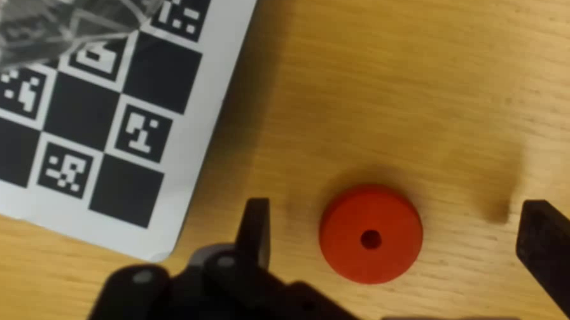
Find the distance between the spot at [156, 37] and the camera. Round it. Answer in a sentence.
In this image, the depth of the spot at [156, 37] is roughly 14 centimeters.
How much distance separates the camera from the spot at [569, 282]? Round it. Answer in a sentence.
The spot at [569, 282] appears at a camera distance of 13 centimeters.
Taking depth into account, what's the distance between the spot at [156, 37] and the spot at [401, 142]? Round it. Answer in a sentence.
The estimated distance from the spot at [401, 142] to the spot at [156, 37] is 9 centimeters.
